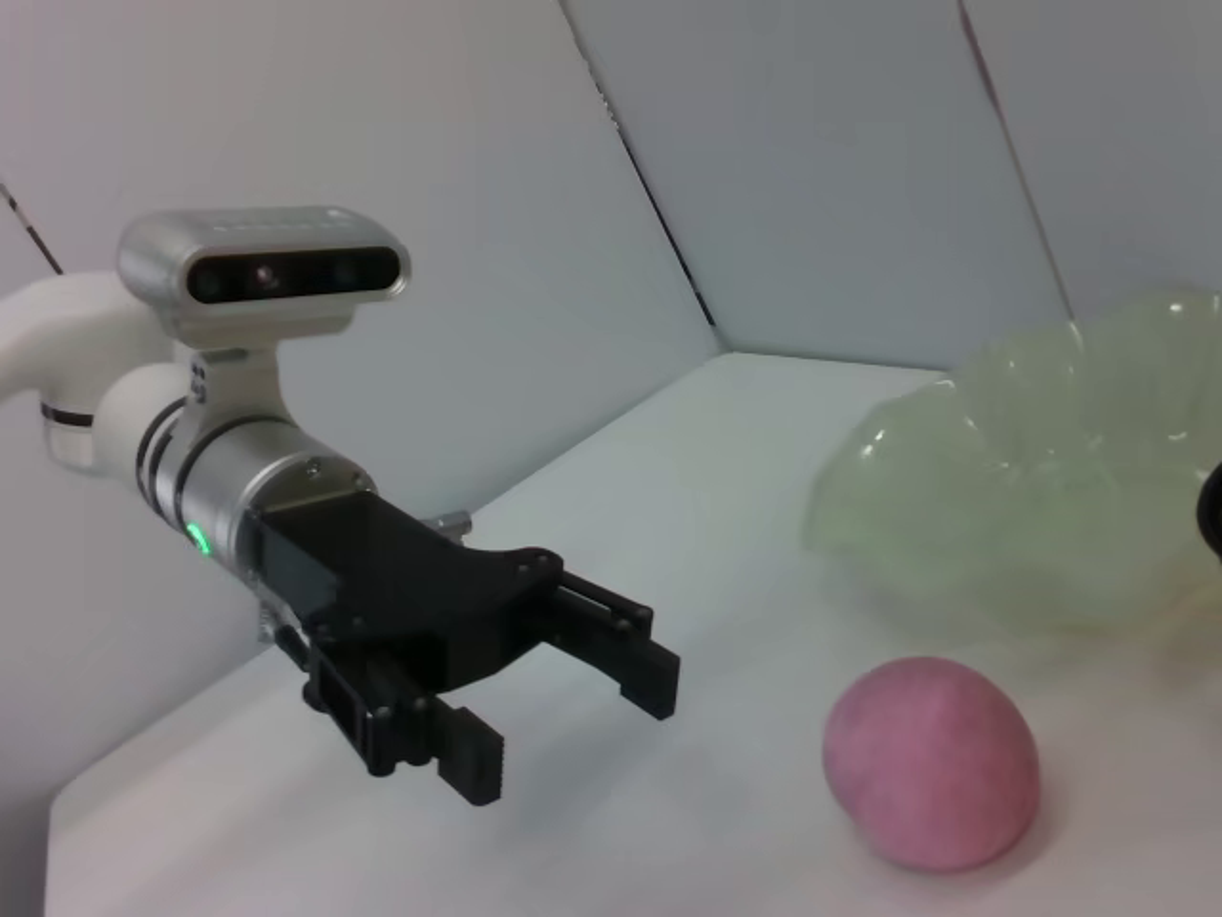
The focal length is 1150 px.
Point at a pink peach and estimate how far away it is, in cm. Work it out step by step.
Location: (932, 759)
Endpoints: (853, 824), (1012, 705)
Apparent span = sqrt((1012 - 853)^2 + (824 - 705)^2) = 199 px
True span ≈ 6.5 cm
Distance from the camera = focal length * true span / apparent span = 1150 * 6.5 / 199 = 37.6 cm
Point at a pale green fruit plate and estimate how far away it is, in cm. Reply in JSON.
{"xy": [1033, 495], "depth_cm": 53.9}
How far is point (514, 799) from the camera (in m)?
0.533
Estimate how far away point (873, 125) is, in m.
0.649
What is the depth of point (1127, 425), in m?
0.535
